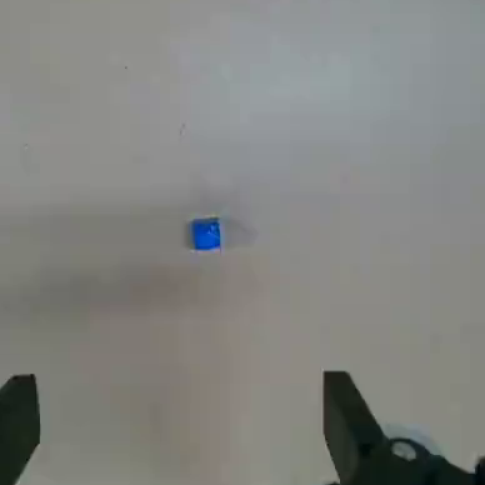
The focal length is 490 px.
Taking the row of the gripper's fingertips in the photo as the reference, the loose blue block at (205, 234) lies above it.
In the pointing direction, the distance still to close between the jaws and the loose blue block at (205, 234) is 42.3 centimeters.
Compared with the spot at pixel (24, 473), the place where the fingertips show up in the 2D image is higher.
